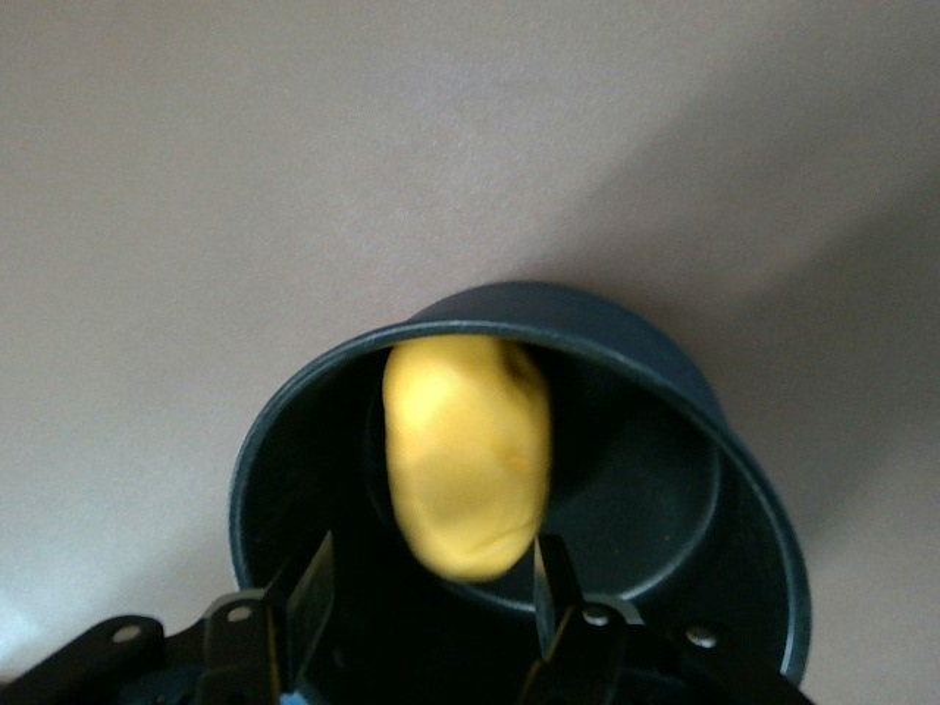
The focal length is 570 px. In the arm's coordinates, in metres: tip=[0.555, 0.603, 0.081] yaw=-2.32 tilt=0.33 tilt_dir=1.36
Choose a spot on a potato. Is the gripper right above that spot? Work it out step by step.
Potato: pixel (467, 454)
Where the gripper would land: (449, 537)
Gap right in the image ≈ 0.006 m
Gap up in the image ≈ 0.029 m
Image right, in the arm's axes = (cos(yaw), sin(yaw)) = (cos(-2.32), sin(-2.32)) = (-0.681, -0.732)
Image up, in the arm's axes = (-sin(yaw), cos(yaw)) = (0.732, -0.681)
Move = gap right × image right + gap up × image up = 0.006 × (-0.681, -0.732) + 0.029 × (0.732, -0.681) = (0.017, -0.024) m
Target = tip + move = (0.555, 0.603) + (0.017, -0.024) = (0.572, 0.579) m
Distance to move = √(0.017² + (-0.024)²) = 0.029 m
Lined up (within 0.02 m)? 0.029 ≥ 0.02, so no
